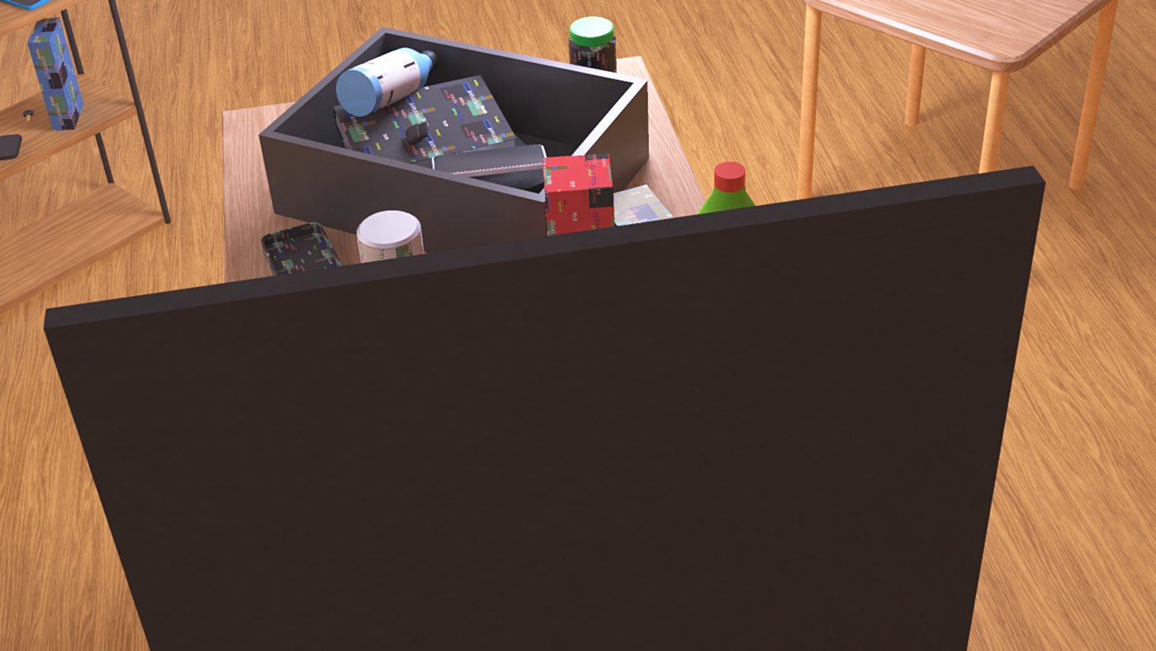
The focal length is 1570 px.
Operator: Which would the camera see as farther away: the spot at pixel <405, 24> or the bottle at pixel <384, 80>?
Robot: the spot at pixel <405, 24>
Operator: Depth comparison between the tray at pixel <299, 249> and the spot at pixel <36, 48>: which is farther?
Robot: the spot at pixel <36, 48>
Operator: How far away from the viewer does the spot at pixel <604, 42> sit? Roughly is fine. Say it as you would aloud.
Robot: two hundred eight centimetres
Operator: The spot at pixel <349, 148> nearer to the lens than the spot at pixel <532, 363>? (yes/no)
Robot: no
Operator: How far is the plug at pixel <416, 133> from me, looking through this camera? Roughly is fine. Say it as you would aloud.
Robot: one hundred ninety-nine centimetres
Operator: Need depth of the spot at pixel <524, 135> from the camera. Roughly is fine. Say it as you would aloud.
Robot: two hundred sixteen centimetres
